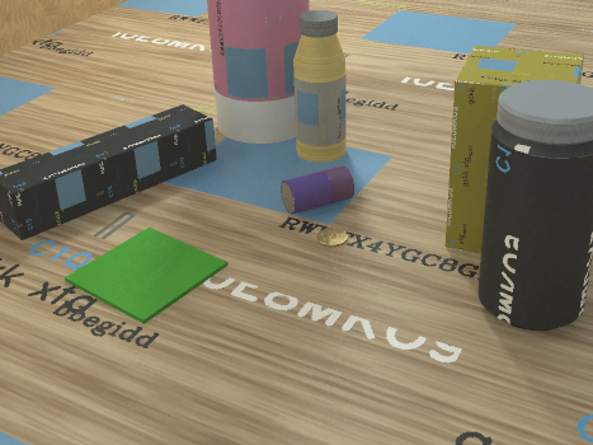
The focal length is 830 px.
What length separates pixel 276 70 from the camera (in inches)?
27.21

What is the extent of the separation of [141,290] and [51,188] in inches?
4.76

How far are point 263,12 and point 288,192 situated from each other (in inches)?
6.27

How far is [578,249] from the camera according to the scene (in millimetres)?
465

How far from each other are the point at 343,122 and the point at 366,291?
195 millimetres

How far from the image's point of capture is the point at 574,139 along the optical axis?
1.405ft

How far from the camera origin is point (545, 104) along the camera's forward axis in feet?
1.444

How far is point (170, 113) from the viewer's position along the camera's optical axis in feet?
2.262

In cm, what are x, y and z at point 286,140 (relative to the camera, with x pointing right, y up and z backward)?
(-0.9, 7.3, -72.8)

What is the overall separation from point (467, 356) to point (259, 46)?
0.323 metres

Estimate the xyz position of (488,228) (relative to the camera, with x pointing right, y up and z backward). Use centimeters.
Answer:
(11.1, -0.3, -48.3)

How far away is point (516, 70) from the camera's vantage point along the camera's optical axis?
1.710 ft

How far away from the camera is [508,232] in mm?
467

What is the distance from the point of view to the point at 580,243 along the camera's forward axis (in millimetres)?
463

